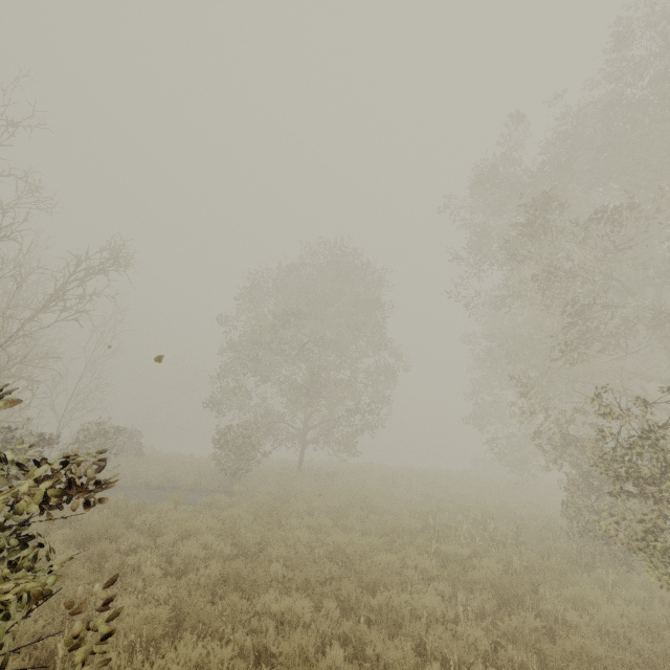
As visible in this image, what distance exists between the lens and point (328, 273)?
2003 centimetres

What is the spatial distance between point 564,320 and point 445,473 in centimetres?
1623

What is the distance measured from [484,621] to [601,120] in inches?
634

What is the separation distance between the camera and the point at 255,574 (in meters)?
6.16

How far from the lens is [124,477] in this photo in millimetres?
16562

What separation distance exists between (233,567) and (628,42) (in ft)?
58.1

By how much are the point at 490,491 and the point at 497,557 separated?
46.5ft

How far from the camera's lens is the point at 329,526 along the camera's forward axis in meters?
9.73

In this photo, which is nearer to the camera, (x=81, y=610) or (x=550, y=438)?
(x=81, y=610)

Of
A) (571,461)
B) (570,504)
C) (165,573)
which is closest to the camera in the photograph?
(165,573)

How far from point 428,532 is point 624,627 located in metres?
5.20

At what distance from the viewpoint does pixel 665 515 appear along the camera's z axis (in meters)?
4.93

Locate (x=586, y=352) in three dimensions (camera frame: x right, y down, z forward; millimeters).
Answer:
(7251, 497, 9648)

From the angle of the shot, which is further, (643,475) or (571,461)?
(571,461)

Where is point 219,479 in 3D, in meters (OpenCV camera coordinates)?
(-5.99, 7.51, 17.36)

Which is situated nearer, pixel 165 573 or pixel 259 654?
pixel 259 654

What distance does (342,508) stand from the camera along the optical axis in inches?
444

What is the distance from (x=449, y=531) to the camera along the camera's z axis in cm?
983

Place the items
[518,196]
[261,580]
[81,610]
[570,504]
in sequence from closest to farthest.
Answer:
[81,610], [261,580], [570,504], [518,196]

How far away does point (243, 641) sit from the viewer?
14.5ft

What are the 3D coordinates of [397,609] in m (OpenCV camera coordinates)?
(1.00, 4.42, 5.39)

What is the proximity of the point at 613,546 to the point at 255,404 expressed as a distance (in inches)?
698
